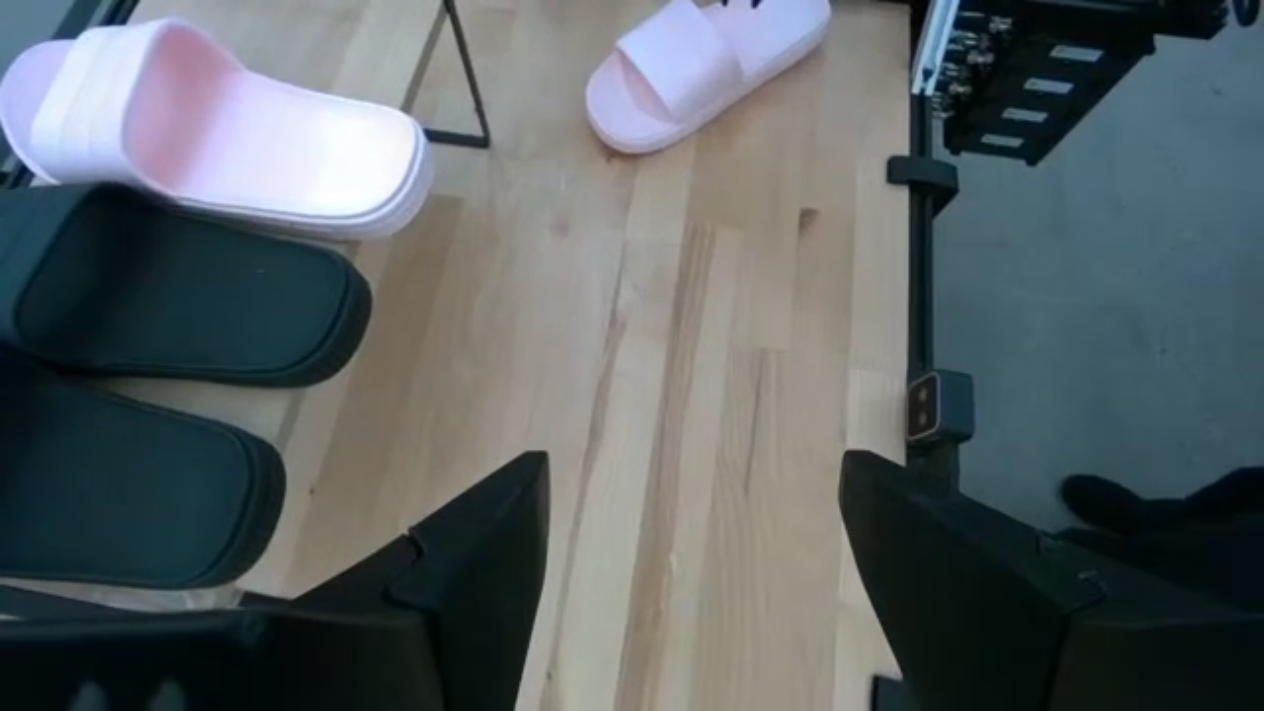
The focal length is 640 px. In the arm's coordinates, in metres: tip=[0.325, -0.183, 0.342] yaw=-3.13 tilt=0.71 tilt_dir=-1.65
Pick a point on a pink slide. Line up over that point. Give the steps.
Pink slide: pixel (139, 109)
Where the gripper would land: (617, 567)
Offset right in the image ≈ -0.255 m
Offset up in the image ≈ 0.215 m
Image right, in the arm's axes = (cos(yaw), sin(yaw)) = (cos(-3.13), sin(-3.13)) = (-1.000, -0.012)
Image up, in the arm's axes = (-sin(yaw), cos(yaw)) = (0.012, -1.000)
Move = offset right × image right + offset up × image up = -0.255 × (-1.000, -0.012) + 0.215 × (0.012, -1.000) = (0.258, -0.212) m
Target = tip + move = (0.325, -0.183) + (0.258, -0.212) = (0.583, -0.395) m
Distance to move = √(0.258² + (-0.212)²) = 0.334 m
Lined up already (within 0.02 m)? 0.334 ≥ 0.02, so no
